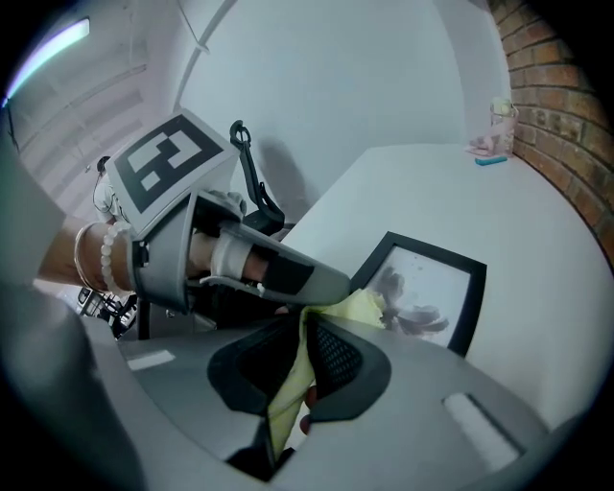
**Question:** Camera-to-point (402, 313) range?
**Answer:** 97 mm, roughly.

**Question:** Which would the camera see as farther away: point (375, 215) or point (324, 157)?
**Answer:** I'd go with point (324, 157).

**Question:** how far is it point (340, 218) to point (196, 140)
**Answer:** Estimated: 213 mm.

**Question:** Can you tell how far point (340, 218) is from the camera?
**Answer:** Approximately 236 mm.

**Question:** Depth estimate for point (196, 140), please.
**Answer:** I'd estimate 70 mm.

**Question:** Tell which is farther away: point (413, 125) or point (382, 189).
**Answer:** The farther one is point (413, 125).

